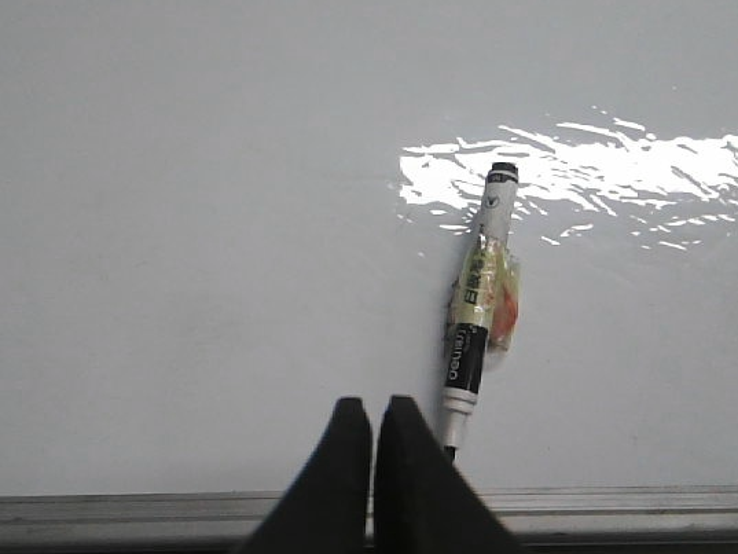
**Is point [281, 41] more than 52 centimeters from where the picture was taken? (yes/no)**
no

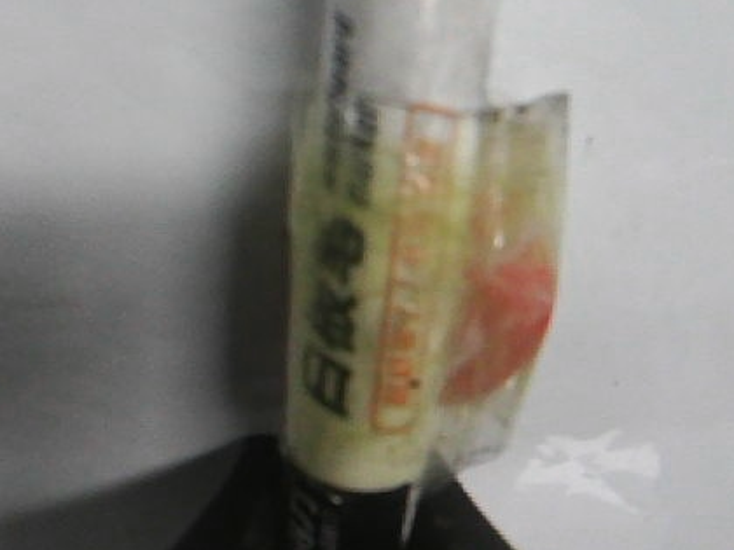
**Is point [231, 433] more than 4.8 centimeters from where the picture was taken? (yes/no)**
yes

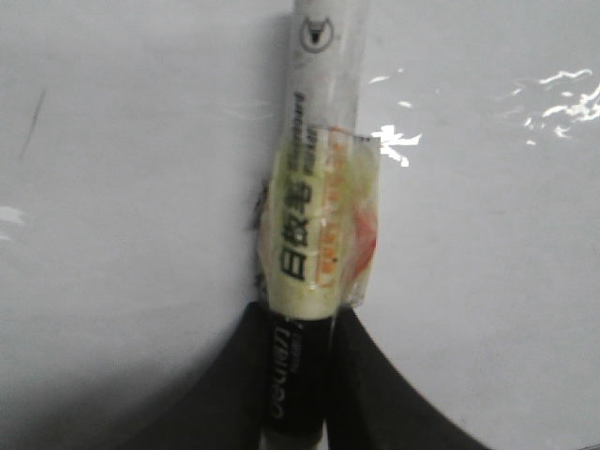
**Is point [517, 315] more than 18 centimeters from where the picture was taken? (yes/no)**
no

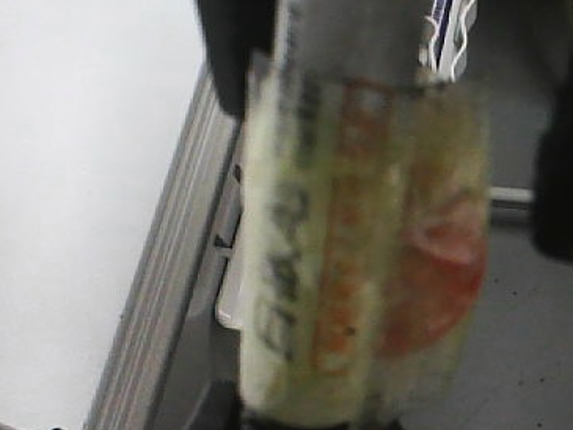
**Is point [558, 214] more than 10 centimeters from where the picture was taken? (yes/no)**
no

